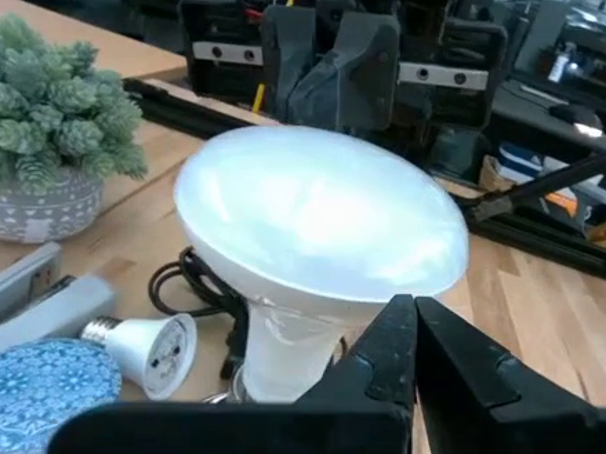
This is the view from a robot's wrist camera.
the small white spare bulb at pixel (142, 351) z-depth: 0.247 m
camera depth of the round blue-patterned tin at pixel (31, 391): 0.206 m
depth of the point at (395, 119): 0.265 m
